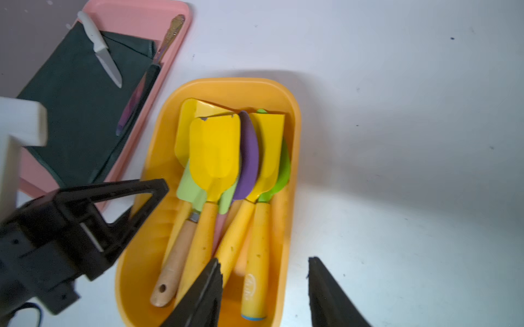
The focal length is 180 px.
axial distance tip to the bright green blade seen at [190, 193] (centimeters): 11.4
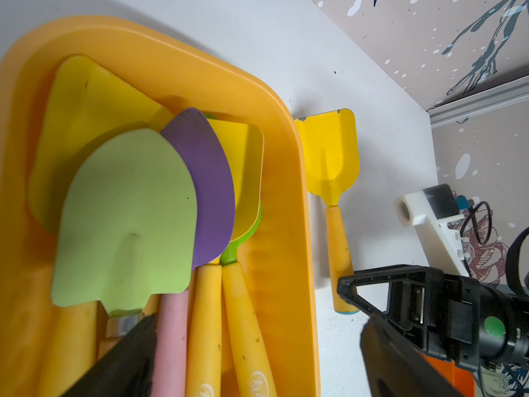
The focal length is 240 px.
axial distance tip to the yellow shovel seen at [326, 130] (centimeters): 20.5
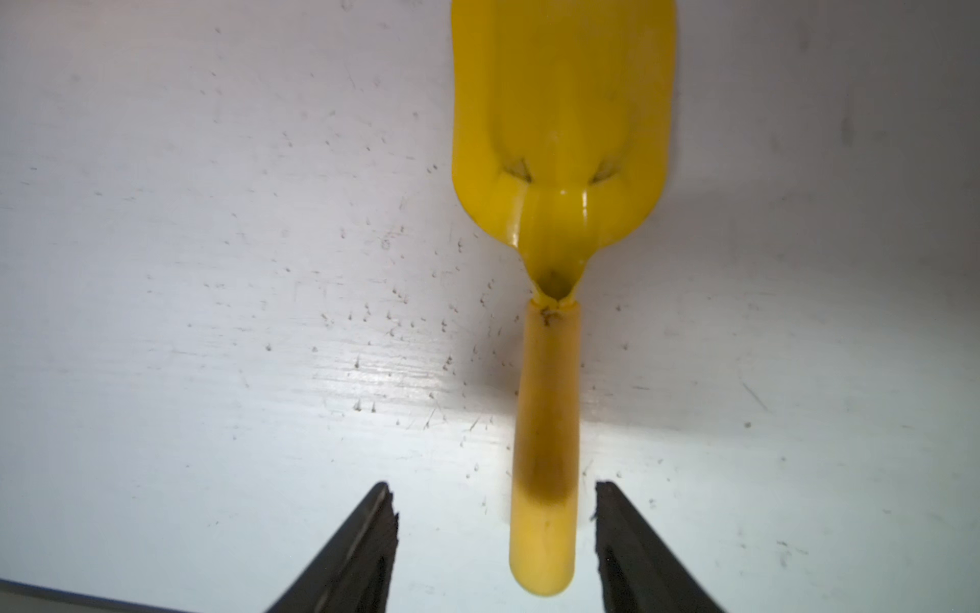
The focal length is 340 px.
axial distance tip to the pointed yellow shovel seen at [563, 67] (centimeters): 4.8
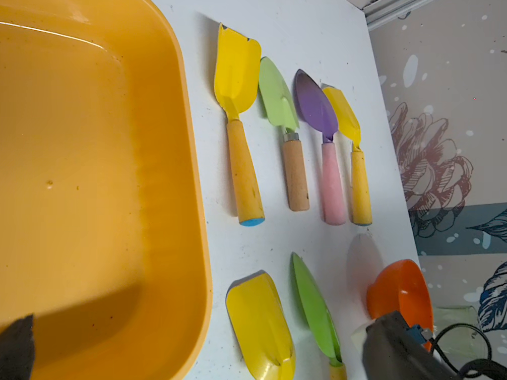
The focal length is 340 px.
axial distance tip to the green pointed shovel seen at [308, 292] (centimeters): 20.2
